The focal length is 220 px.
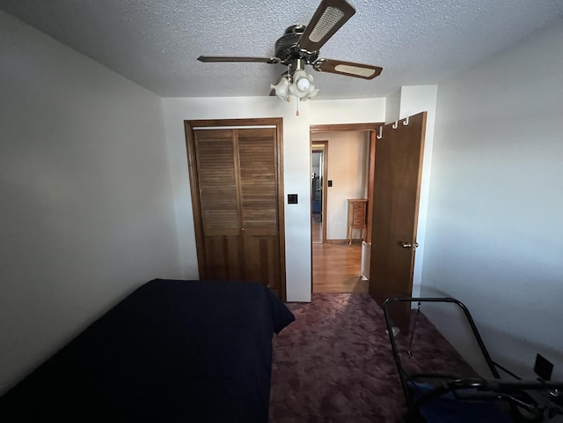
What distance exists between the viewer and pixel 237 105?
2.26 metres

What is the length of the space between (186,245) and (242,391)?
1904 mm

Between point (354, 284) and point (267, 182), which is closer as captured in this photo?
point (267, 182)

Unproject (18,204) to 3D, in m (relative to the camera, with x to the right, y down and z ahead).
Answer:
(-1.21, -0.03, 1.02)

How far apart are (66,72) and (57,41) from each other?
0.15 m

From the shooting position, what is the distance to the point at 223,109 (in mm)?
2270

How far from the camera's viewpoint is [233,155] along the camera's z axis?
2.39 metres

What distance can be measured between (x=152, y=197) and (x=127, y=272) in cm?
69

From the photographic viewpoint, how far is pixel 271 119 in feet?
7.47

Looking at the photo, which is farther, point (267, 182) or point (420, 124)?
point (267, 182)

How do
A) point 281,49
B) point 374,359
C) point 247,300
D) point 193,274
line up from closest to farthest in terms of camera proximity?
point 281,49, point 247,300, point 374,359, point 193,274

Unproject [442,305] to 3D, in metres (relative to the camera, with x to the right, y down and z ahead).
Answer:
(1.43, 0.83, 1.97)

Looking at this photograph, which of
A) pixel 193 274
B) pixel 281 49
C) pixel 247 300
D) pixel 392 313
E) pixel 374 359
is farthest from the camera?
pixel 193 274

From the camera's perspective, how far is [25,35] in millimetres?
1061

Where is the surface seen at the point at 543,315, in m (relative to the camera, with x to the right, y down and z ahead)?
(1.41, 0.56, 1.20)

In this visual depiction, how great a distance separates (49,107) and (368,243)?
3213mm

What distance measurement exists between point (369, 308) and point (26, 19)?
3262mm

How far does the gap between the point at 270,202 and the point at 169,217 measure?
108cm

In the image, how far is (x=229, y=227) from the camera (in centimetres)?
254

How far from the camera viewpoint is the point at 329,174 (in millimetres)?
4492

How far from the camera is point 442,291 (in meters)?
1.99

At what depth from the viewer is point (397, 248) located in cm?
209

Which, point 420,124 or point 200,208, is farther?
point 200,208
